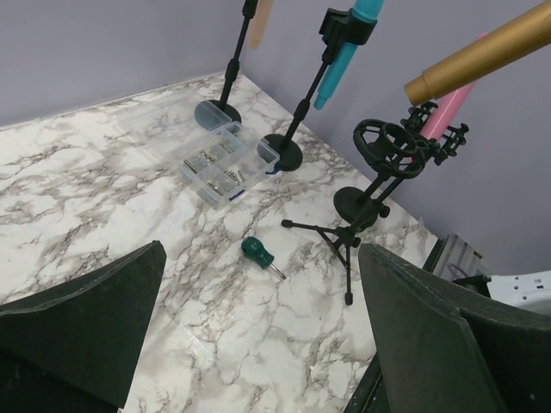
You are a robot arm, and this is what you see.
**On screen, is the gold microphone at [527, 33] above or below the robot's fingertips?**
above

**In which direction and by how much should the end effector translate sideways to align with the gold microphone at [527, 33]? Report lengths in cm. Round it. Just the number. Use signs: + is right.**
21

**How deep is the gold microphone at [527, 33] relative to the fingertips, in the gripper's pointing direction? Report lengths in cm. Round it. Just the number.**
20

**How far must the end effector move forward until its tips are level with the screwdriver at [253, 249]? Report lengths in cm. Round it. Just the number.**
23

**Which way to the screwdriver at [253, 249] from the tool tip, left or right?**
left

